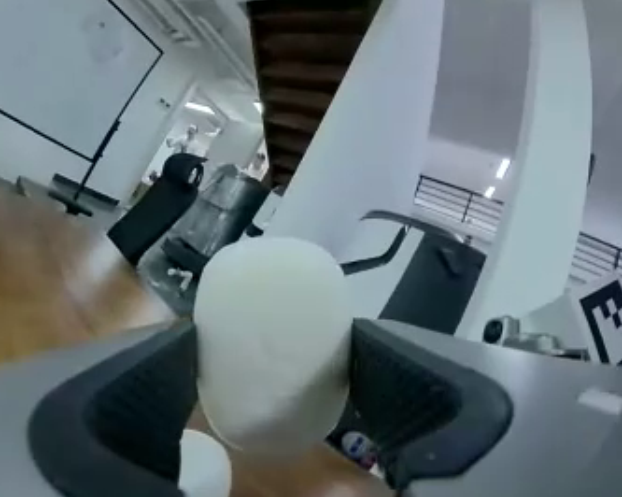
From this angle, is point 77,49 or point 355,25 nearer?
point 77,49

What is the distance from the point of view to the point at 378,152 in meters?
1.740

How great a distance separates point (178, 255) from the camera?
2.332 meters

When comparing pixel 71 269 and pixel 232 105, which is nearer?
pixel 71 269

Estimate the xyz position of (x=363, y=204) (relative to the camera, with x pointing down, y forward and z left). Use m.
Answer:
(-0.269, 1.759, -0.332)

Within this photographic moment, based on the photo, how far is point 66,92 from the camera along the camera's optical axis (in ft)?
3.498

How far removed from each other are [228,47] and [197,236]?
89.09 inches

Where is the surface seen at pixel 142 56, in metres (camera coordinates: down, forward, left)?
(-1.210, 1.343, 1.079)

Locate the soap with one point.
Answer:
(268, 339)

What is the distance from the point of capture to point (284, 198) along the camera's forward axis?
1259 mm

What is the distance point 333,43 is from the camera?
196.1 centimetres

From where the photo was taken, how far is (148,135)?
303.8cm

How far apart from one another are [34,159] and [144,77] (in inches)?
71.23

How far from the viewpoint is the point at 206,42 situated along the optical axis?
262.2cm

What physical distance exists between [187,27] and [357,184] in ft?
8.993

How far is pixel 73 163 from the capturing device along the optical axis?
2.359m

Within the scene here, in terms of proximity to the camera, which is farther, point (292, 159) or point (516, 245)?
point (292, 159)

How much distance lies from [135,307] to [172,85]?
3623 millimetres
